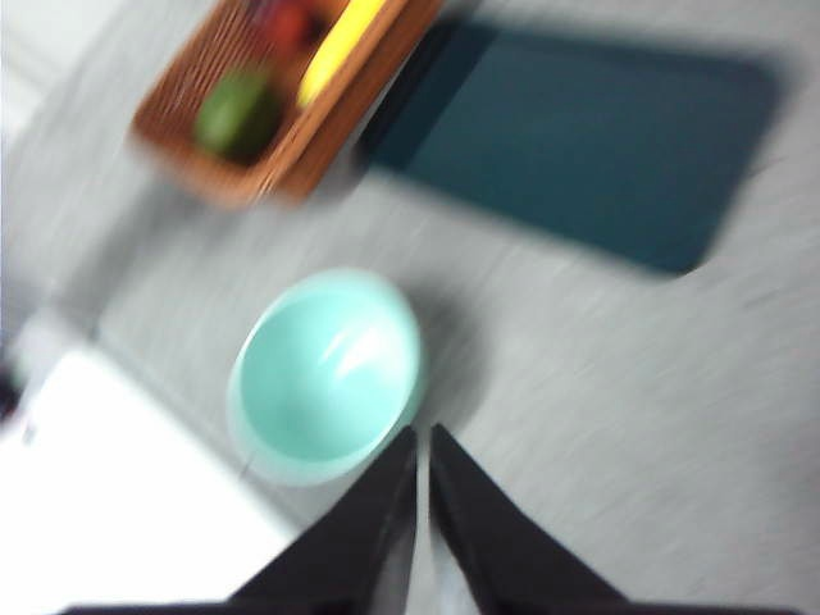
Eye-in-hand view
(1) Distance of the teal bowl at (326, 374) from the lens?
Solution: Depth: 15.2 inches.
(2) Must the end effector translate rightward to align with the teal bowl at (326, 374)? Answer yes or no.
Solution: No
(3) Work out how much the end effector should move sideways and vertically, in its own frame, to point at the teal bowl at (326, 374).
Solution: Shift 2.5 inches left and 4.4 inches down.
